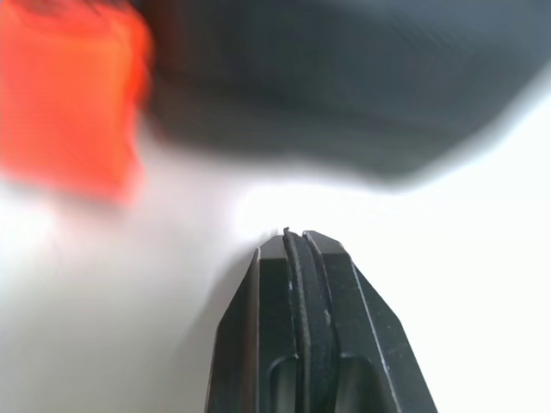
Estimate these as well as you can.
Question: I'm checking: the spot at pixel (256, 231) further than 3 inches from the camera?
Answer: Yes.

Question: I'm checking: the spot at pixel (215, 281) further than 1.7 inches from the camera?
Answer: Yes.

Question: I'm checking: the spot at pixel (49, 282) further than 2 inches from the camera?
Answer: Yes.

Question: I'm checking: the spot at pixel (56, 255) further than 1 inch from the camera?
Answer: Yes.

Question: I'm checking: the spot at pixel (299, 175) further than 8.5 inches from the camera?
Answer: No.

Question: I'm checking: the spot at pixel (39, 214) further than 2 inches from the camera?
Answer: Yes.

